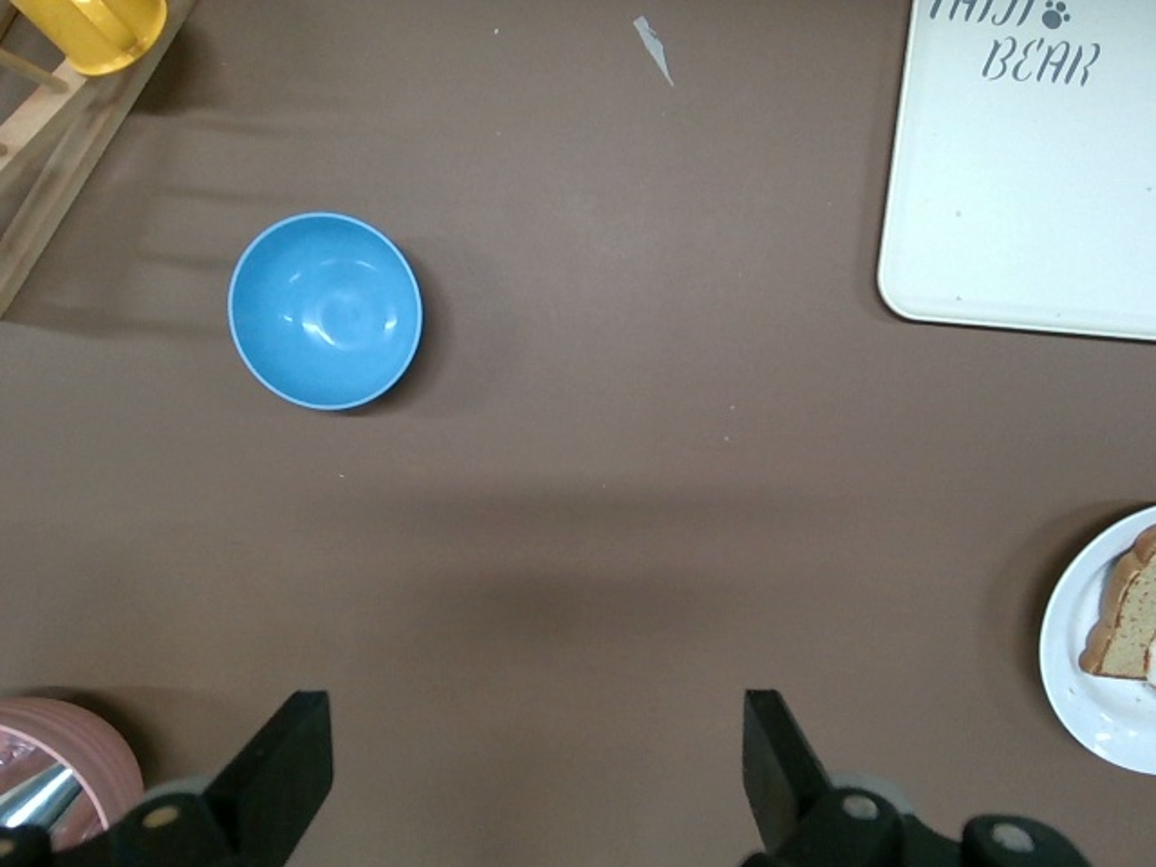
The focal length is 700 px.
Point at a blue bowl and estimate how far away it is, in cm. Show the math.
Position in the image: (326, 313)
Edge pixels: (325, 214), (325, 410)
Apparent size = 410 - 214 = 196 px
Physical size ≈ 13.8 cm
Depth = focal length × physical size / apparent size = 700 × 13.8 / 196 = 49.3 cm
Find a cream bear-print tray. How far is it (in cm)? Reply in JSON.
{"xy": [1030, 201], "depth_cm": 52.3}
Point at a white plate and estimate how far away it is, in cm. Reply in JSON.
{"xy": [1082, 696], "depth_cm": 54.8}
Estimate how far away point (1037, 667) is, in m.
0.566
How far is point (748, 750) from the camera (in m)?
0.144
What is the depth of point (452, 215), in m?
0.528
